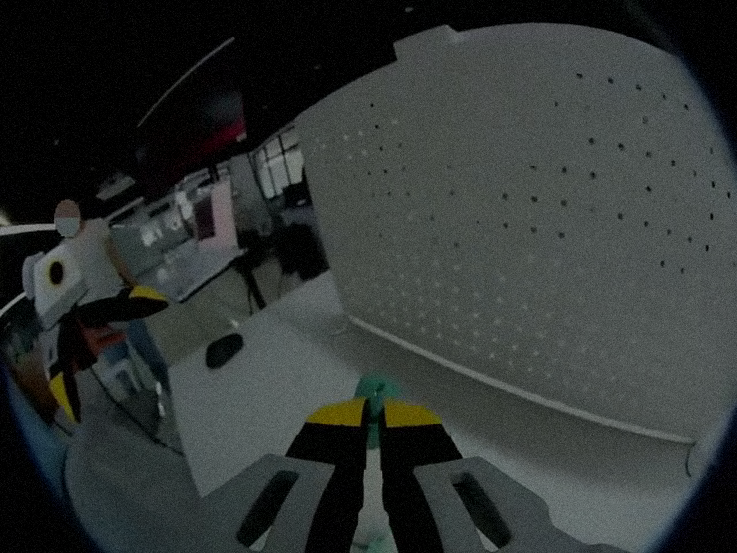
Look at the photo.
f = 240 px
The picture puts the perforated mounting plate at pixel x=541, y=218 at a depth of 6.2 in.
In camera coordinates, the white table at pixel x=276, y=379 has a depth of 13.9 in.
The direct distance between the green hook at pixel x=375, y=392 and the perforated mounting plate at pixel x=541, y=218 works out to 7.0 in.
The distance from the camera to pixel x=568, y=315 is 6.7 in.
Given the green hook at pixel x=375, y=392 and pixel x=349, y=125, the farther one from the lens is pixel x=349, y=125.
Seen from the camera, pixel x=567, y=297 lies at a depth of 6.5 in.
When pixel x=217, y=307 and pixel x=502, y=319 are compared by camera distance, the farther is pixel x=217, y=307.
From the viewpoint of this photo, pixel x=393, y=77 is 6.9 in away.
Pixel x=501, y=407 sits 9.4 in from the camera.
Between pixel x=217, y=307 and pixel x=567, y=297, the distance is 73.2 in.
